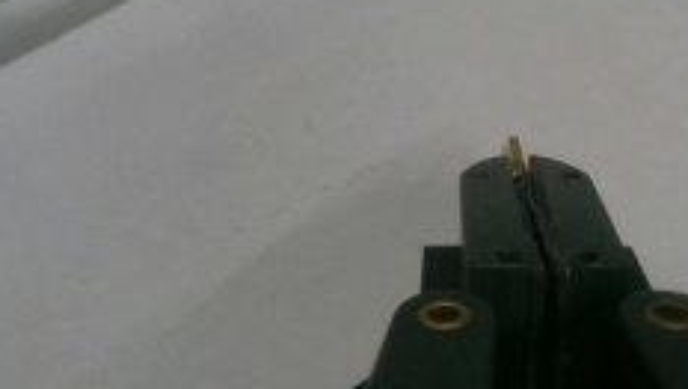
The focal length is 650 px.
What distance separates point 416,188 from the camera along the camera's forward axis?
0.14m

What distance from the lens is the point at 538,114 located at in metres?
0.15

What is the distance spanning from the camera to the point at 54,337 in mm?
125

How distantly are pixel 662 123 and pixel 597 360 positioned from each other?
9.4 centimetres

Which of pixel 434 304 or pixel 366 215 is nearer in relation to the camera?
pixel 434 304

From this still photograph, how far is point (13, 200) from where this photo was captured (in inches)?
5.40

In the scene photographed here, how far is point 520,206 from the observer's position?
0.299 ft

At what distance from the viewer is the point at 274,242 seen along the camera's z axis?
0.13 metres

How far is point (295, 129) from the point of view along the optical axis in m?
0.14

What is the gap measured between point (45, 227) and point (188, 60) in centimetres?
4.7

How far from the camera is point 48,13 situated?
0.523ft

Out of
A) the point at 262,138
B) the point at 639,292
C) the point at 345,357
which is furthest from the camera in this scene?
the point at 262,138

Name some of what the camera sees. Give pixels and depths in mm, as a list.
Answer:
- tiny brass-coloured pin [514, 155]: 114 mm

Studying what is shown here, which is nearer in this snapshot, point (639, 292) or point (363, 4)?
point (639, 292)

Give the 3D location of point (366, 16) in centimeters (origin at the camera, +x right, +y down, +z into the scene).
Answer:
(0.6, -4.4, 16.1)

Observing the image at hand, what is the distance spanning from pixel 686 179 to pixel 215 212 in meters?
0.10

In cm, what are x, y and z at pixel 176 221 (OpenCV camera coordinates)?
(-3.2, 0.5, 13.5)

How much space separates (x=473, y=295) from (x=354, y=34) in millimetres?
96
